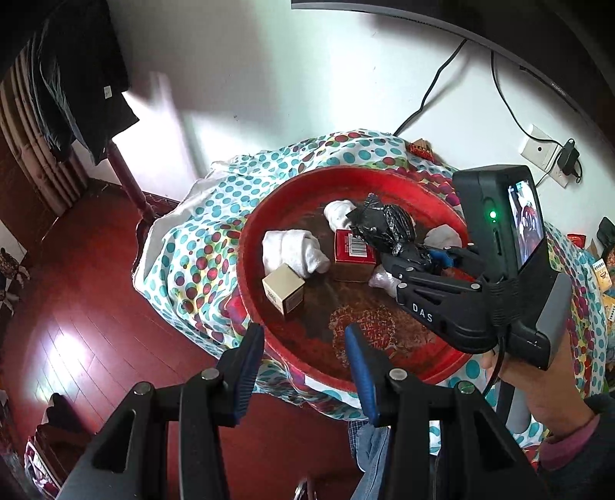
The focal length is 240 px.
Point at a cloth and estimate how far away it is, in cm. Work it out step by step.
Position in the image: (295, 249)
Edge pixels: (263, 255), (323, 253)
Apparent size = √((323 − 263)² + (255 − 253)²) = 60 px
True size ≈ 6.5 cm
Distance = focal length × true size ÷ apparent size = 240 × 6.5 ÷ 60 = 26.0 cm
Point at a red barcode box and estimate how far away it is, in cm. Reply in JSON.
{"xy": [355, 257], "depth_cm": 24.5}
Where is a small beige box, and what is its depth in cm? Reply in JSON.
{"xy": [283, 285], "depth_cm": 20.7}
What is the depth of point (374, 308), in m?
0.260
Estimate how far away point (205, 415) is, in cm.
5.5
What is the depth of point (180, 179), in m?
0.941
